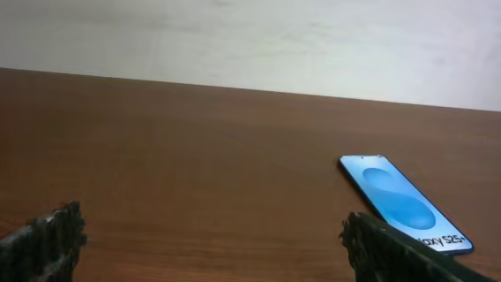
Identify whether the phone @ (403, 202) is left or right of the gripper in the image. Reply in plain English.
From what I can see, right.
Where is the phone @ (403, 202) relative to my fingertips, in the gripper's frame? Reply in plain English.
You'd move 0.225 m to the right, 0.167 m down and 0.198 m forward.
